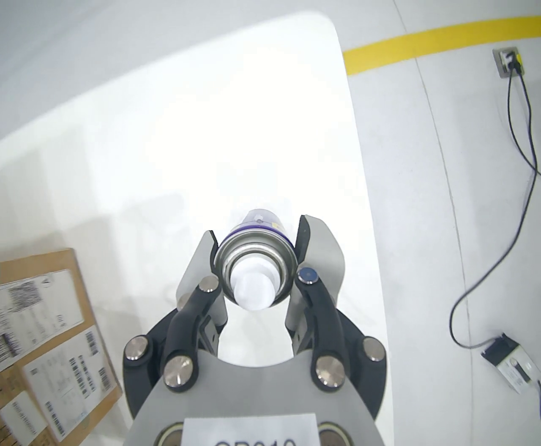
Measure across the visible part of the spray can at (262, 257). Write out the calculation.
True size ≈ 3.7 cm
Endpoints: (218, 271), (293, 248)
Apparent size = √((293 − 218)² + (271 − 248)²) = 78 px
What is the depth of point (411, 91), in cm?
72.0
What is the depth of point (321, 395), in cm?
5.1
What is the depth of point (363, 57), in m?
0.740
